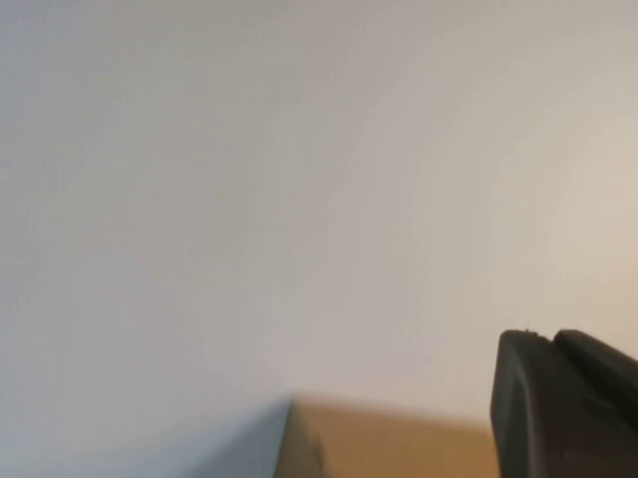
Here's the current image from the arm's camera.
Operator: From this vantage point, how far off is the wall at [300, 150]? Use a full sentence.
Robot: The scene depth at the wall at [300, 150] is 60.3cm.
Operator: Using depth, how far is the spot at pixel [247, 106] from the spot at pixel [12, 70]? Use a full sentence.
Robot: As the crow flies, the spot at pixel [247, 106] to the spot at pixel [12, 70] is 20.8cm.
